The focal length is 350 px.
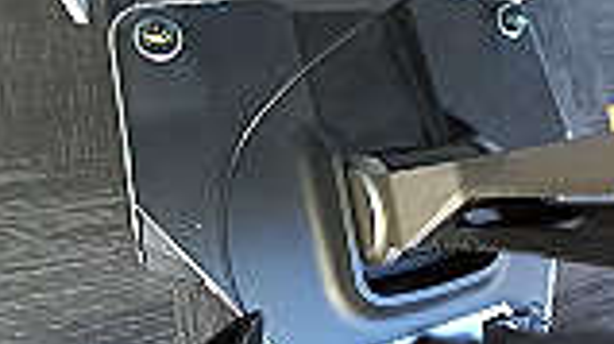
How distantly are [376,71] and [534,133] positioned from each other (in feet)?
0.880

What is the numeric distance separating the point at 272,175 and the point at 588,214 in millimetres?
296

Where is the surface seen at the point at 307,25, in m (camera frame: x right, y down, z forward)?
(0.000, -0.221, 0.529)

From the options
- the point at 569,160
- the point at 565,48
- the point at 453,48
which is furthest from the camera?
the point at 565,48

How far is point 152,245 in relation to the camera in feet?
1.235

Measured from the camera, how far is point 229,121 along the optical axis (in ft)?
1.367

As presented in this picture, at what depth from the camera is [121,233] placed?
614 mm

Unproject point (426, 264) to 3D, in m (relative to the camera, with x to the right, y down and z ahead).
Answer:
(0.167, 0.129, 0.479)

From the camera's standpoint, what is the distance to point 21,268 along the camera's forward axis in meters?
0.565

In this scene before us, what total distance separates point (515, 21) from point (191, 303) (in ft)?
2.422

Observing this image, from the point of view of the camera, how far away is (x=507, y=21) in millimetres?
567

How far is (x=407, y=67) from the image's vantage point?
0.547 metres

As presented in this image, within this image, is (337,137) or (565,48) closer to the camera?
(337,137)

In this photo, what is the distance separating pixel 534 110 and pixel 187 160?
53.3 cm

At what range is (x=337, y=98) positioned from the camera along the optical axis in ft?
1.636

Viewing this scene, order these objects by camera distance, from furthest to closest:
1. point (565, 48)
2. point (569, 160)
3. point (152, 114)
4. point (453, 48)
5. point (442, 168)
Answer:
point (565, 48) > point (453, 48) > point (152, 114) > point (442, 168) > point (569, 160)

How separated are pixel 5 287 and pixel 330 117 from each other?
59.6cm

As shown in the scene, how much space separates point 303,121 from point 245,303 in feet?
0.746

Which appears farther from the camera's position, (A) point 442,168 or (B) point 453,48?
(B) point 453,48

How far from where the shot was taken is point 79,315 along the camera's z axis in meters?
0.581

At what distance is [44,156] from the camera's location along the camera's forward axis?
1.944ft

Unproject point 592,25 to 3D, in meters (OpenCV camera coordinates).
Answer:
(0.864, -0.444, 1.061)

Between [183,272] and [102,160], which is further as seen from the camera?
[102,160]
